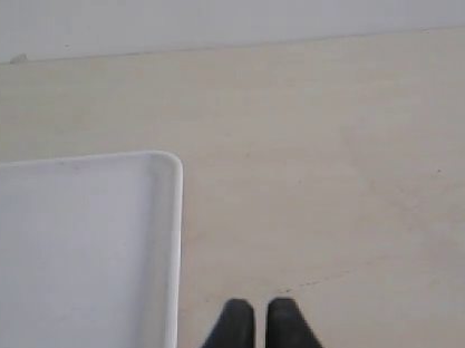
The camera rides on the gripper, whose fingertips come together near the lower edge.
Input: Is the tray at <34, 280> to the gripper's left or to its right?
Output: left
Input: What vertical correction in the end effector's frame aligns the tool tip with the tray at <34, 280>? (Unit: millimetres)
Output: 108 down
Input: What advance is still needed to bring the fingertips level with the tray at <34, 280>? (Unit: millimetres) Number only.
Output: 215
